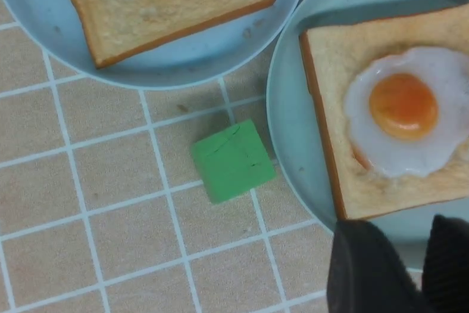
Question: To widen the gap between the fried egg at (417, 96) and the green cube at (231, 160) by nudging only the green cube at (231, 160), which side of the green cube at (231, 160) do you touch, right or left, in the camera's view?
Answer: right

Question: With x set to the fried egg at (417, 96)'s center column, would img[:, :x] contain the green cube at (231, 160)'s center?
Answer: yes

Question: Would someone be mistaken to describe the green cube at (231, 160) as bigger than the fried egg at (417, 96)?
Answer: yes

